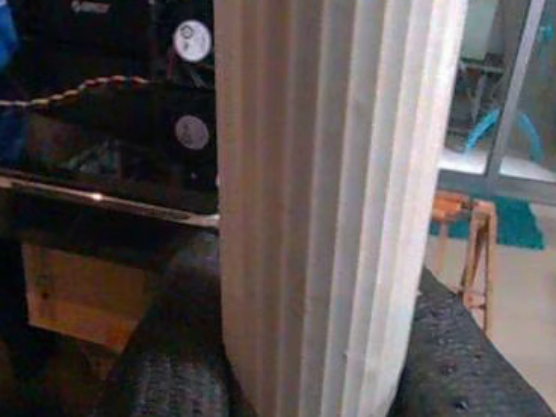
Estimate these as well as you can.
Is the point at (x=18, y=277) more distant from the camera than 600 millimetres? Yes
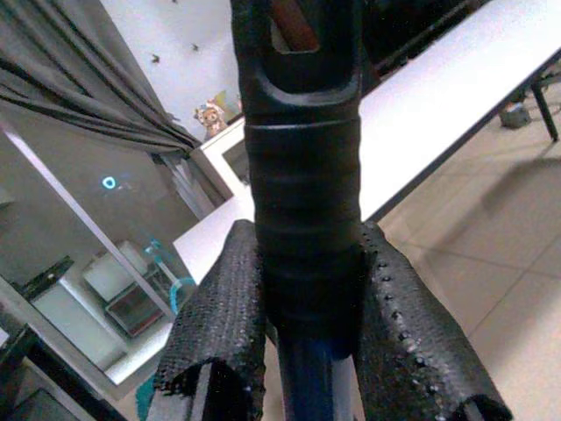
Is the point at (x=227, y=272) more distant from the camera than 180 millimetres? No
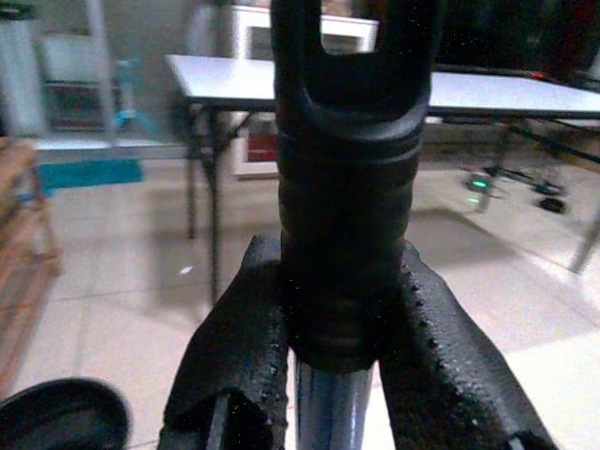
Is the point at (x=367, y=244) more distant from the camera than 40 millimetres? Yes
